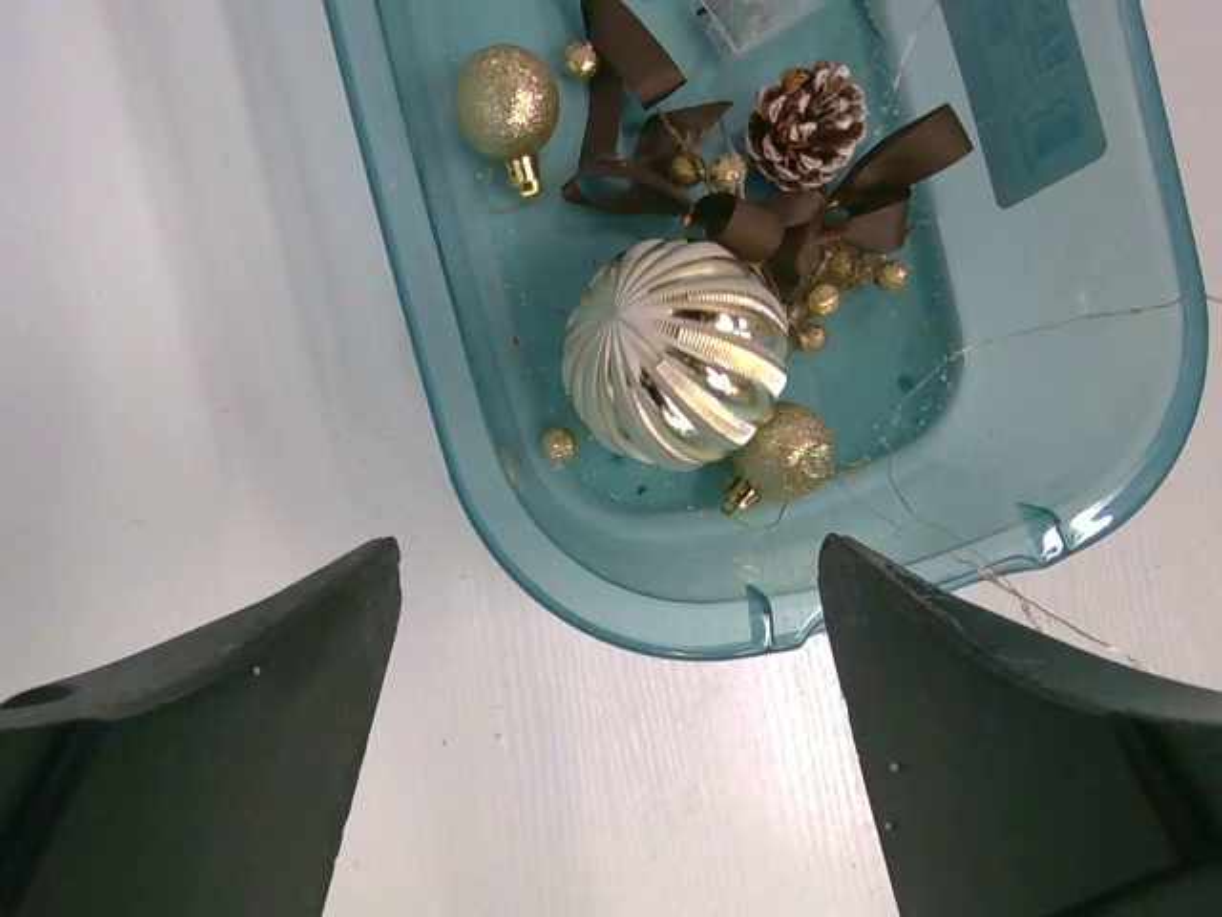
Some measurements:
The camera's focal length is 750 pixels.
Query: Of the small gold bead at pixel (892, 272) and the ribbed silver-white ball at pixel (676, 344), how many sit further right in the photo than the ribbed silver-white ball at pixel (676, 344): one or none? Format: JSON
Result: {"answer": "one"}
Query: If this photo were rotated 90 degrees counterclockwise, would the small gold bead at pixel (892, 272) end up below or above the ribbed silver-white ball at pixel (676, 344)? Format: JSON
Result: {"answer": "above"}
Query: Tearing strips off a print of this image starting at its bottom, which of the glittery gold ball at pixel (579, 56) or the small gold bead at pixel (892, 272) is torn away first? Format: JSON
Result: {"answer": "the small gold bead"}
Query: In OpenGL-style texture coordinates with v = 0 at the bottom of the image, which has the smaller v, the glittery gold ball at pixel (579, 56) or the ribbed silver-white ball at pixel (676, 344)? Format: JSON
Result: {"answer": "the ribbed silver-white ball"}
